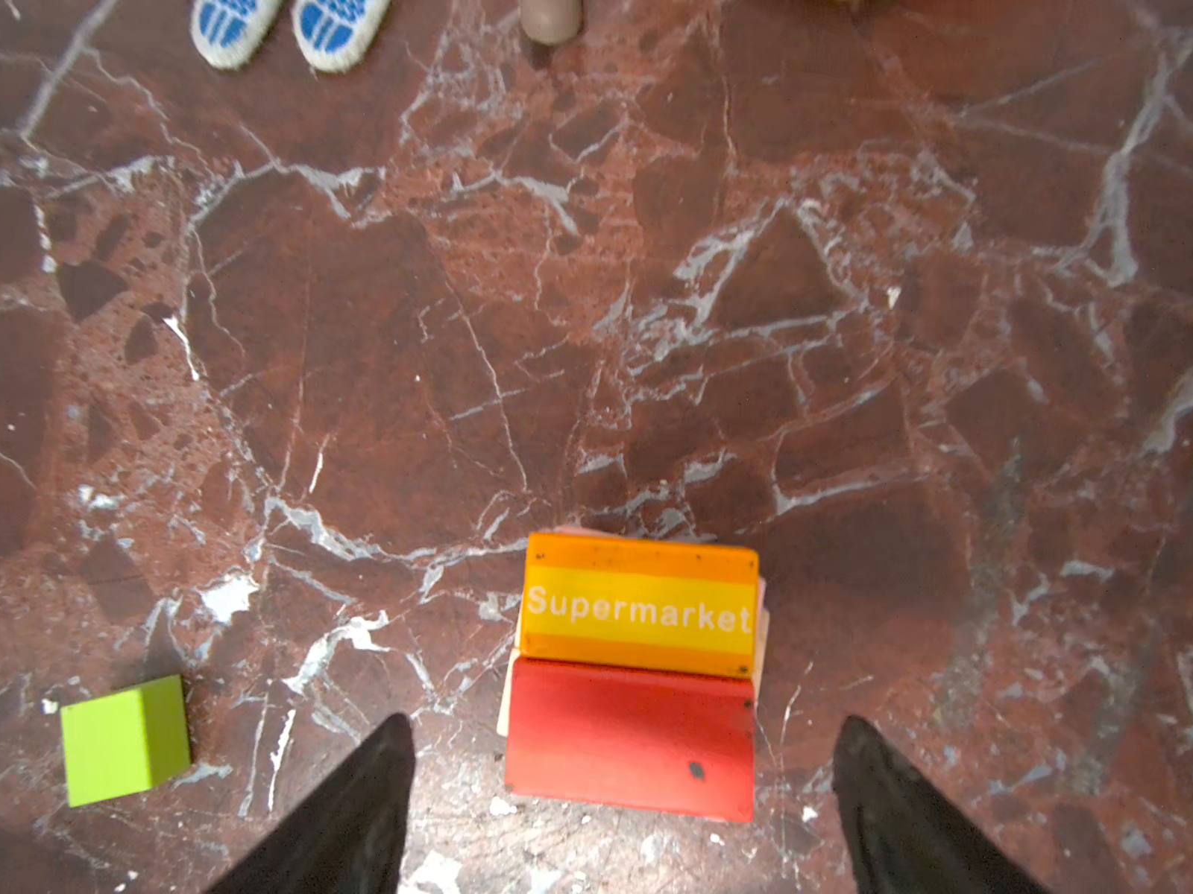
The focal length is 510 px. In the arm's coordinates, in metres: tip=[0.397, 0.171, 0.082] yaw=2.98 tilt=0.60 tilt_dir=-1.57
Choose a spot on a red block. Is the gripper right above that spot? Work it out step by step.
Red block: at (630, 740)
Going straight down, the gripper lands at: (626, 689)
Gap right in the image ≈ 0.001 m
Gap up in the image ≈ -0.011 m
Image right, in the arm's axes = (cos(yaw), sin(yaw)) = (cos(2.98), sin(2.98)) = (-0.987, 0.161)
Image up, in the arm's axes = (-sin(yaw), cos(yaw)) = (-0.161, -0.987)
Move = gap right × image right + gap up × image up = 0.001 × (-0.987, 0.161) + (-0.011) × (-0.161, -0.987) = (0.001, 0.011) m
Goal = tip + move = (0.397, 0.171) + (0.001, 0.011) = (0.398, 0.182) m
Distance to move = √(0.001² + 0.011²) = 0.011 m
Lined up (within 0.02 m)? 0.011 < 0.02, so yes
